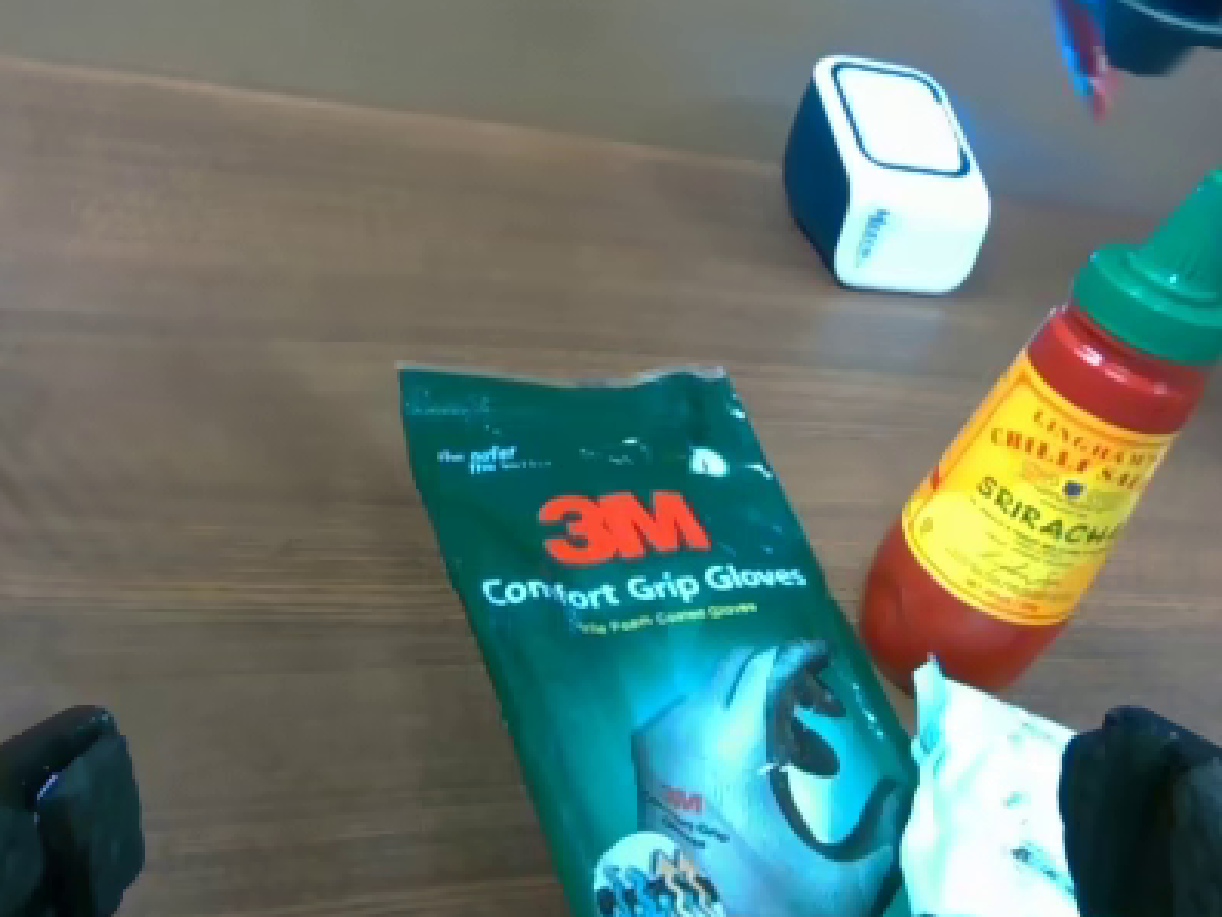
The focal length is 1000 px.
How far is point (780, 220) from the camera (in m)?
0.60
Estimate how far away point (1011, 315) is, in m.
0.57
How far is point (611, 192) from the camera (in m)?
0.57
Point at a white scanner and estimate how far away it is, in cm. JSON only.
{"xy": [888, 173], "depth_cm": 52.7}
